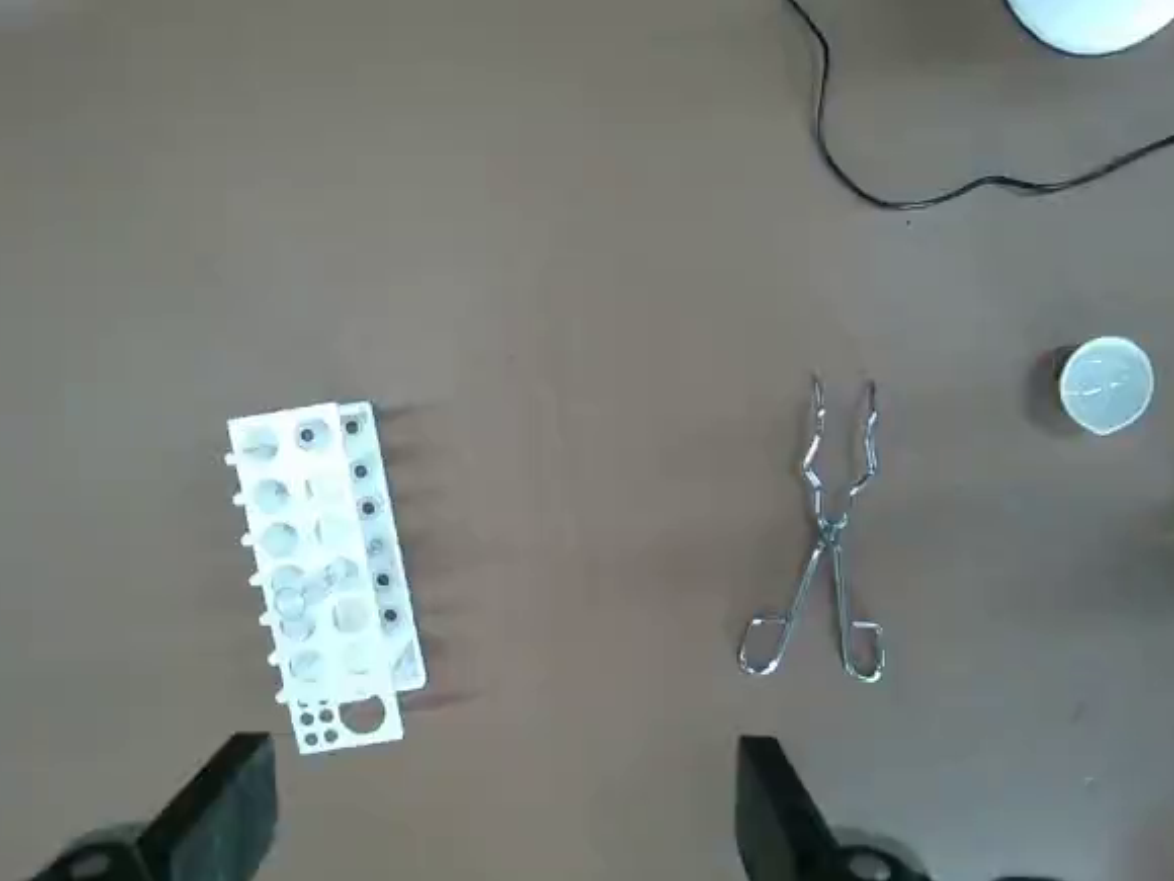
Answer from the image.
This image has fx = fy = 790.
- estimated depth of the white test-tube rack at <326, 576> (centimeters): 49.7
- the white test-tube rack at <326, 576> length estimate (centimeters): 22.1
